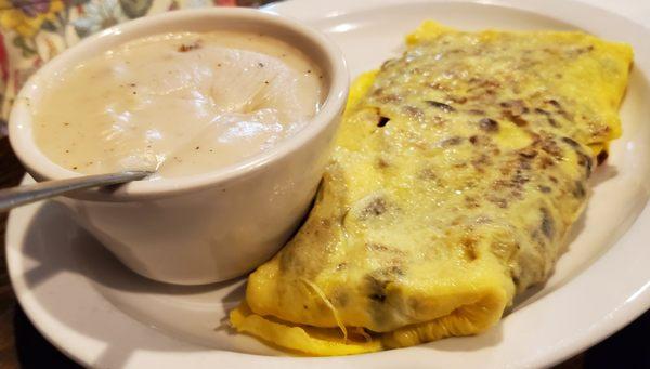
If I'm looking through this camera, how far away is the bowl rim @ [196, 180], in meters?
That's 0.253 meters.
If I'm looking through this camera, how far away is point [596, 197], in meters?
That's 0.330 meters.
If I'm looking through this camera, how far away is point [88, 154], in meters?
That's 0.269 meters.
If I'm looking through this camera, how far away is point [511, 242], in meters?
That's 0.273 meters.
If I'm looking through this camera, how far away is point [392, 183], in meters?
That's 0.302 meters.
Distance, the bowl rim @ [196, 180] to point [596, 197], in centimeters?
Straight line: 15.6 centimeters.
